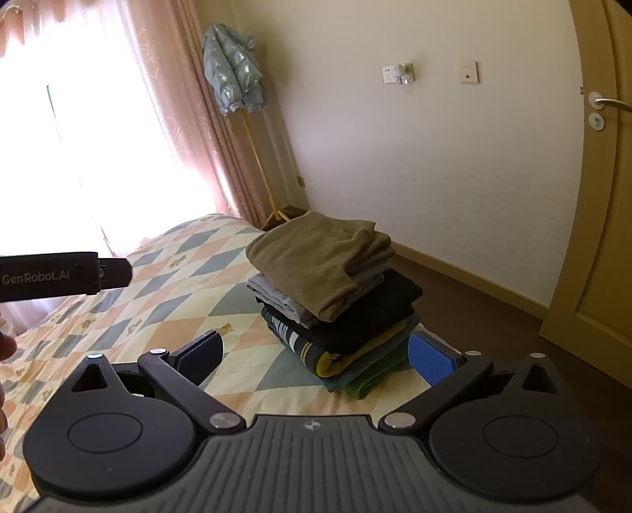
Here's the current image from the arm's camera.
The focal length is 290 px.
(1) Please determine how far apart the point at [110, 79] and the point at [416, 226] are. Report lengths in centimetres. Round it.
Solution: Approx. 225 centimetres.
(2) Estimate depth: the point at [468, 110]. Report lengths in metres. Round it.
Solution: Approx. 0.98 metres.
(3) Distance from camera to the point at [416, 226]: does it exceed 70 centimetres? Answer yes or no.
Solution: Yes.
